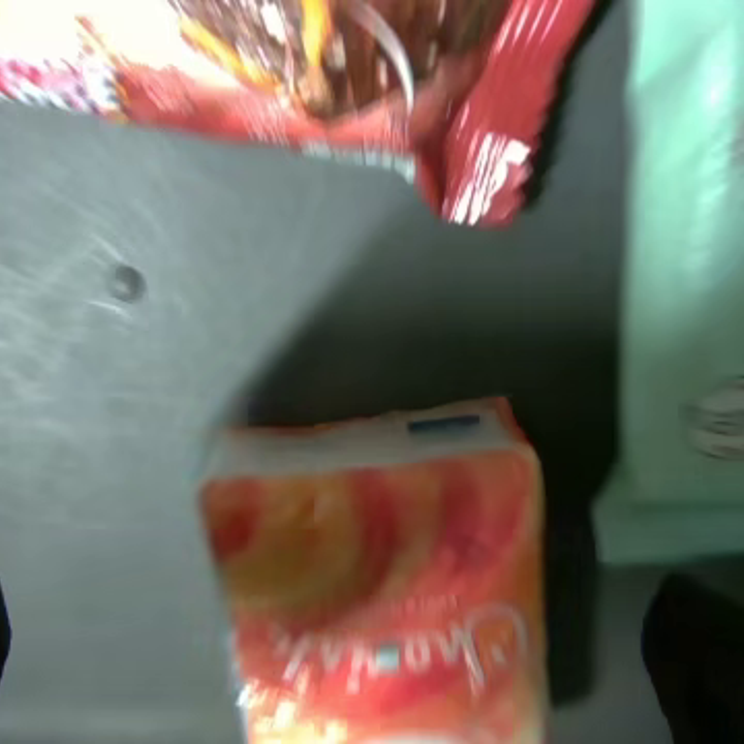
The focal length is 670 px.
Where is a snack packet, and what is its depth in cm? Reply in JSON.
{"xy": [377, 515], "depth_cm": 10.3}
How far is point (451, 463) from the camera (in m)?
0.102
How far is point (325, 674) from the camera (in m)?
0.112
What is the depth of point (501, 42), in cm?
9.4
